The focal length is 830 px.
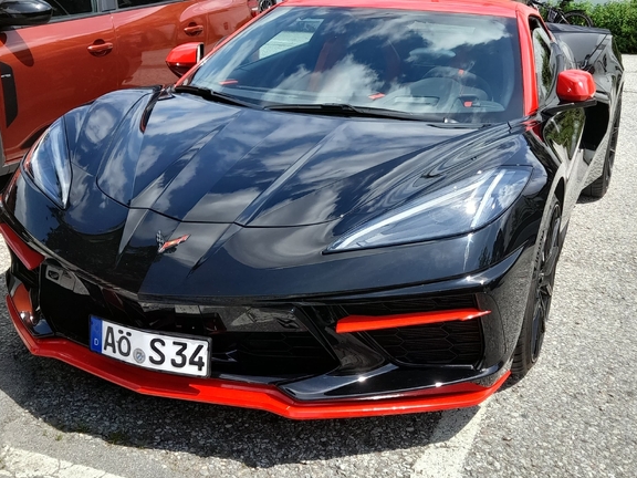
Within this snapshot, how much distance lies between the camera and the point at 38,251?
8.73 ft

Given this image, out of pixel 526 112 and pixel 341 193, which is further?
pixel 526 112

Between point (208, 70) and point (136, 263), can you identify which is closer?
point (136, 263)

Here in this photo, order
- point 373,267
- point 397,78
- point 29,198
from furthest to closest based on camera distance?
point 397,78 > point 29,198 > point 373,267

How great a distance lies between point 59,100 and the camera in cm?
475

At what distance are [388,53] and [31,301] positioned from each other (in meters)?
1.76

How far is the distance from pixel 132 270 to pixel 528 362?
4.69ft

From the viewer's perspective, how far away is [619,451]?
2651 mm

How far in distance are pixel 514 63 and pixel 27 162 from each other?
1.98 meters

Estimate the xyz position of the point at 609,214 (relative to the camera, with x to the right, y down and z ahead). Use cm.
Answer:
(179, -15, 515)

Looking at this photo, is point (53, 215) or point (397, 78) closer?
point (53, 215)

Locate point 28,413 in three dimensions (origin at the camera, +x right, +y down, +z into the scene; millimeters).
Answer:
(-943, 566, 2699)

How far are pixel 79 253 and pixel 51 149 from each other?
76cm

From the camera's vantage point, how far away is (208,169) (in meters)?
2.84

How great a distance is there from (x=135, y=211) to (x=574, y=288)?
2.26 m

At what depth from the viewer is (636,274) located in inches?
164

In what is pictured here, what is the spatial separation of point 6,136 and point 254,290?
275 cm

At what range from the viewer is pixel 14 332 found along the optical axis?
3.22m

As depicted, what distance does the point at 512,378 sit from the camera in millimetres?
3030

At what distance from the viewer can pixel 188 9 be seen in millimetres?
5714

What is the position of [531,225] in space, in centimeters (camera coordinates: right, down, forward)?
(67, -4, 263)

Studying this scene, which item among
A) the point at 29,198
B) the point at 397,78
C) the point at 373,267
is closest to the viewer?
the point at 373,267

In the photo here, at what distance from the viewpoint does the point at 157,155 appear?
9.72 ft
